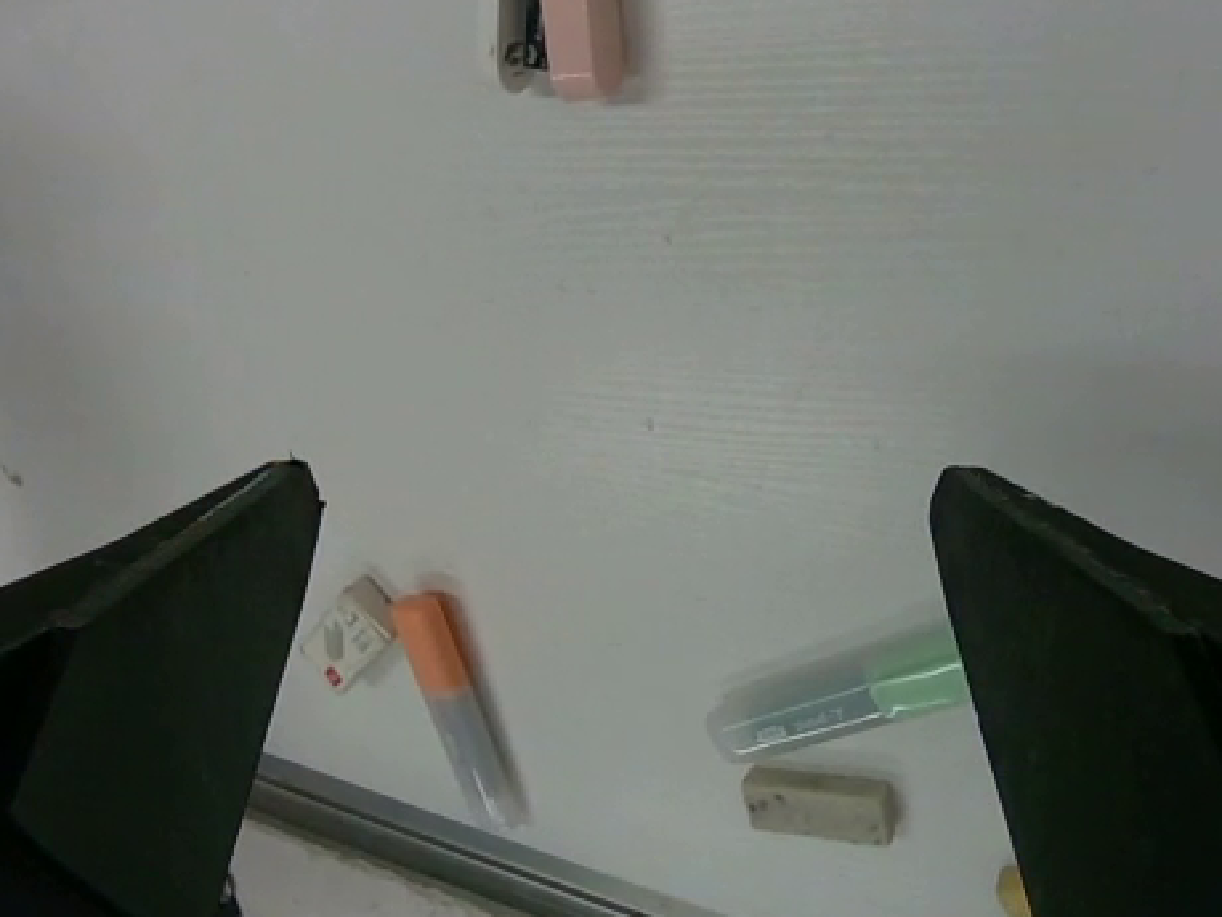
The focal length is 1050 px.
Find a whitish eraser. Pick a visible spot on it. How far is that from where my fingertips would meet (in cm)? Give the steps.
Where the fingertips would meet: pixel (617, 487), depth ≈ 14.9 cm
Whitish eraser: pixel (351, 631), depth ≈ 46.2 cm
Forward = object depth - fingertip depth = 46.2 - 14.9 = 31.3 cm
Right of the fingertips ≈ -11.7 cm
Down from the fingertips ≈ 10.8 cm
Total distance = √(forward² + right² + down²) = √(31.3² + (-11.7)² + 10.8²) = 35.1 cm
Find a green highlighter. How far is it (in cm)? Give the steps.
Position in the image: (907, 676)
Edge pixels: (824, 657), (846, 734)
Span in the image = √((846 - 824)² + (734 - 657)²) = 80 px
True span ≈ 2.6 cm
Depth = focal length · true span / span in the image = 1050 · 2.6 / 80 = 34.1 cm
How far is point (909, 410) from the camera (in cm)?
31.9
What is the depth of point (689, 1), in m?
0.311
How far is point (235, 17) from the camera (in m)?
0.397
